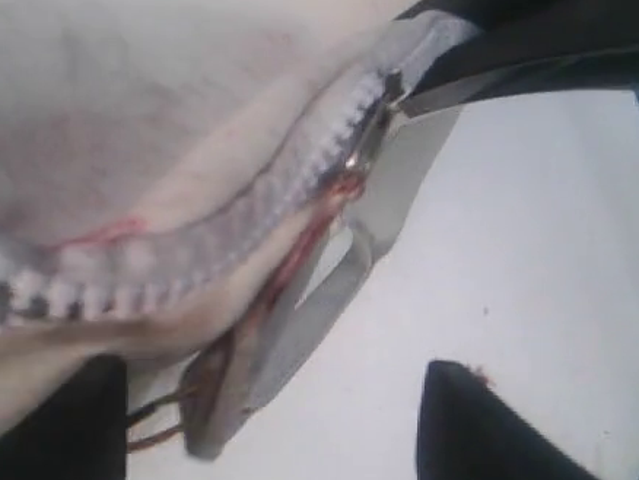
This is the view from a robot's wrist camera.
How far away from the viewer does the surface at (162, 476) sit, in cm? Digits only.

29.3

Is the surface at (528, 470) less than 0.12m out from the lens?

Yes

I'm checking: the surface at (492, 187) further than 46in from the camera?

No

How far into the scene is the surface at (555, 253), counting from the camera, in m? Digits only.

0.547

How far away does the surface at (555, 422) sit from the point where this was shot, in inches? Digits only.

19.5

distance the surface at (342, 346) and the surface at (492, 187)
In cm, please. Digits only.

19.3

